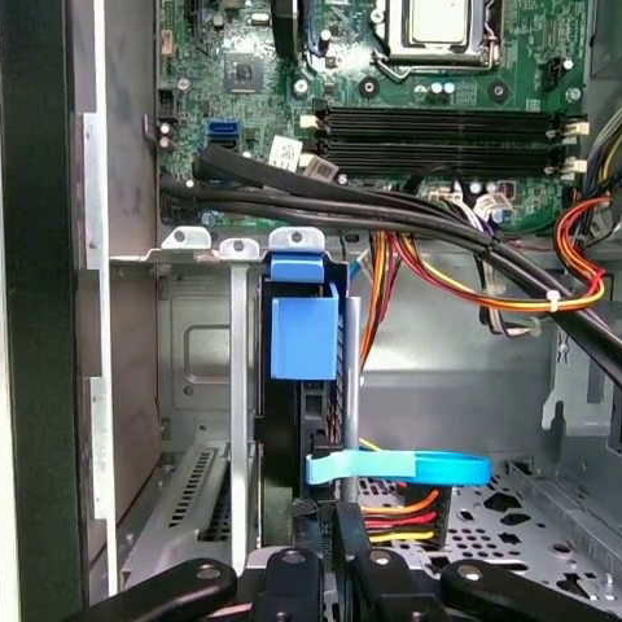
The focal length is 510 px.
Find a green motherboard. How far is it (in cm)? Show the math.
Pixel: (220, 68)
Endpoints: (160, 89), (583, 89)
Apparent span = 583 - 160 = 423 px
True span: about 24.3 cm
Distance from the camera = focal length * true span / apparent span = 510 * 24.3 / 423 = 29.3 cm
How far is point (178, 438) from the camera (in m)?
0.32
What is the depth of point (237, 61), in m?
0.29
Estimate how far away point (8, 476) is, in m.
0.32
